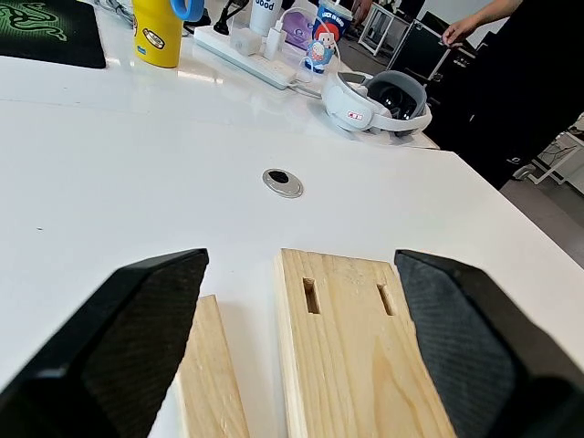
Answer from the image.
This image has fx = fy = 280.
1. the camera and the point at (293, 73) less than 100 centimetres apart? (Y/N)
Y
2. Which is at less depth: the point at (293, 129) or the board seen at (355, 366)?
The board seen at (355, 366)
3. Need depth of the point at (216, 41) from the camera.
~58.2 centimetres
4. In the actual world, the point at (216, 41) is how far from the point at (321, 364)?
~66.0 centimetres
